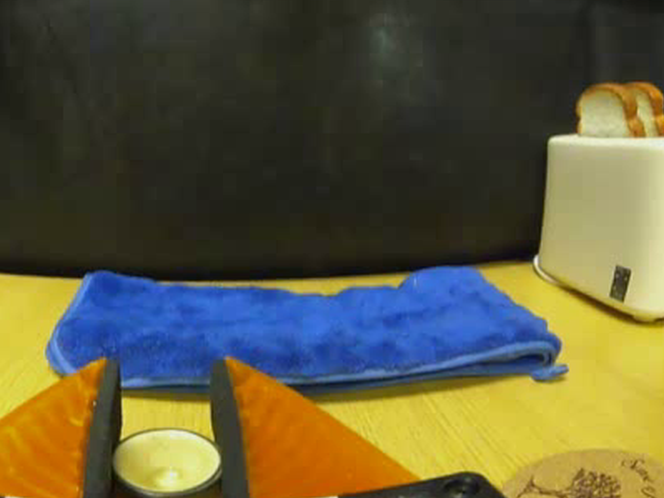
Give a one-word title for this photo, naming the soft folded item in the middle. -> Towel
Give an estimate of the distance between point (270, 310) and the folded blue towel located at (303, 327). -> 1.6 in
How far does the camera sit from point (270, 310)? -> 14.6 in
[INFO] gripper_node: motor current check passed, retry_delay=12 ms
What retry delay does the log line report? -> 12 ms
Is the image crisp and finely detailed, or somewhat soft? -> Somewhat soft
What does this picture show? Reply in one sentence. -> A robot gripper with orange fingers is over a light wooden table holding a folded blue cloth, with a white toaster containing bread slices on the right and a dark backdrop behind.
